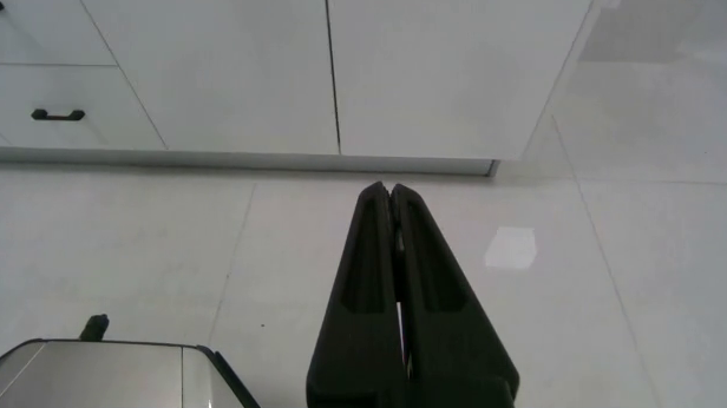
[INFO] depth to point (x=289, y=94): 0.69 meters
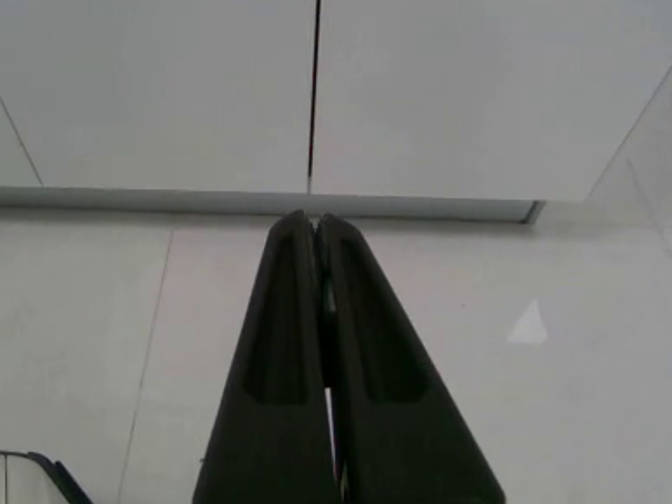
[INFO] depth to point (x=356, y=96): 0.64 meters
